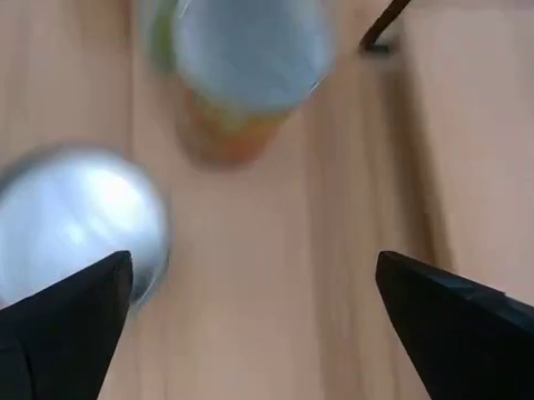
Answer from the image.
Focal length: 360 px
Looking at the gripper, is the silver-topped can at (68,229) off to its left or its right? left
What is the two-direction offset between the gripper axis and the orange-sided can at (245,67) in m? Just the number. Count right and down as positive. [-0.004, -0.056]
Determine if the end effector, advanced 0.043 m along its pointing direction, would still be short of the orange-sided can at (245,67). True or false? True
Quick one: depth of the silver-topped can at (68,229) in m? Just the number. 0.121
